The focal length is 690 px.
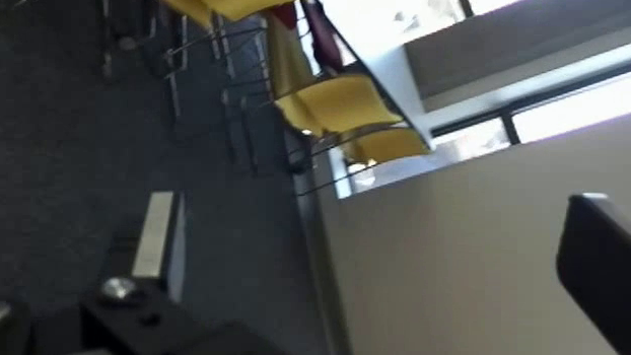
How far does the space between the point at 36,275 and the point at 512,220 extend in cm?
267.0

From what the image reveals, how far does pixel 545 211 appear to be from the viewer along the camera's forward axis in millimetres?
3739

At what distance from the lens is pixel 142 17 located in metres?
2.79

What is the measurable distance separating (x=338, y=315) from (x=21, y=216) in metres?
2.41

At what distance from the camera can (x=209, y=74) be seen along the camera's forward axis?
331.2 centimetres

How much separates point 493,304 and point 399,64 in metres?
1.32

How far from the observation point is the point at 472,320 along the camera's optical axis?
374.7cm

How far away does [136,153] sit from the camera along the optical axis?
7.997 ft

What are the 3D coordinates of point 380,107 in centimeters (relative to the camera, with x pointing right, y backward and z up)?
(24.8, -273.7, 27.7)

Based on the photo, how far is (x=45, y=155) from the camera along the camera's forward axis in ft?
6.41

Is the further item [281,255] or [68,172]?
[281,255]

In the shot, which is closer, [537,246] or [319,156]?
[537,246]

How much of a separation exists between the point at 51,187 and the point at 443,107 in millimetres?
2710

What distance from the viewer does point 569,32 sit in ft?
12.77

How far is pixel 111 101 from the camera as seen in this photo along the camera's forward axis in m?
2.38

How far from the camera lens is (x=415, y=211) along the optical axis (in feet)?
13.16

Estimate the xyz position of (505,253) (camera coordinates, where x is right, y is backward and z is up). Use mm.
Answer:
(964, -3764, -383)

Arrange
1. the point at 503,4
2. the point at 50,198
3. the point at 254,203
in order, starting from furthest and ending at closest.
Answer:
1. the point at 503,4
2. the point at 254,203
3. the point at 50,198

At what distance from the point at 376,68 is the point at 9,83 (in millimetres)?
1573

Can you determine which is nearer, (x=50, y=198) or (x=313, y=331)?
(x=50, y=198)

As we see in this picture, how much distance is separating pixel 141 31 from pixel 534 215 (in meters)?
2.23

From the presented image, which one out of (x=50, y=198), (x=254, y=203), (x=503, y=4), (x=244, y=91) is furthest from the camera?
(x=503, y=4)

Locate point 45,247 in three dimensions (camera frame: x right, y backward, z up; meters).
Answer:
(-0.735, -1.832, -0.193)
